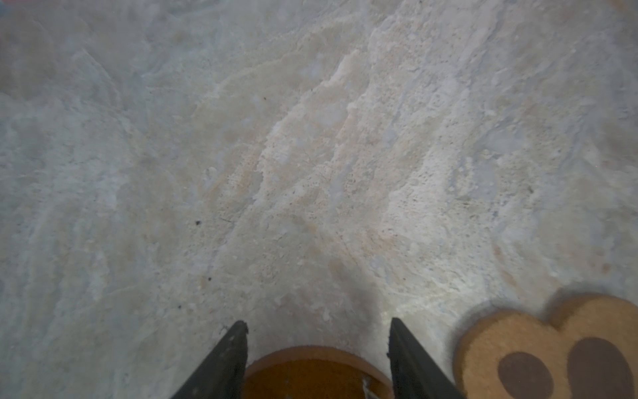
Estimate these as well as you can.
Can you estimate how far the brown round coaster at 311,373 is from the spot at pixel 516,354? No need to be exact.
approximately 0.09 metres
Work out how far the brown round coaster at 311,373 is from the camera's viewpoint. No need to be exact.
approximately 0.09 metres
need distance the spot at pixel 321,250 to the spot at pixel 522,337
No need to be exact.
approximately 0.10 metres
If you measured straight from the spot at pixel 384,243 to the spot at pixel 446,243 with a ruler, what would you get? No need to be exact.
approximately 0.03 metres
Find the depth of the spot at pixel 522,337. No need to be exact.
approximately 0.10 metres
